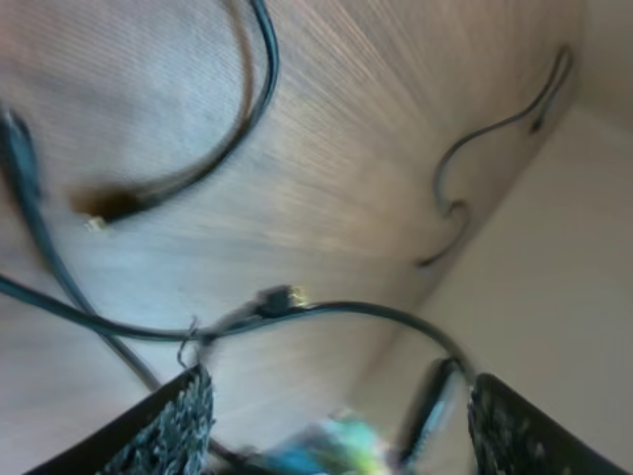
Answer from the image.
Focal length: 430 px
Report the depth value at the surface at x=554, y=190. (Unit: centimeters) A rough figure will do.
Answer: ~77 centimeters
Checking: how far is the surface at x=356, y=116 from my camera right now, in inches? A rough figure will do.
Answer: ~12 inches
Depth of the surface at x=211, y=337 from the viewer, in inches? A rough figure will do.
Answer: ~13 inches
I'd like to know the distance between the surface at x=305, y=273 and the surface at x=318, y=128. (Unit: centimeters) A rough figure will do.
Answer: ~15 centimeters
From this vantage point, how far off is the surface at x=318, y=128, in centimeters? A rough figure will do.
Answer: ~28 centimeters
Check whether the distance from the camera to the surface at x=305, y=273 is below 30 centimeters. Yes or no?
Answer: No
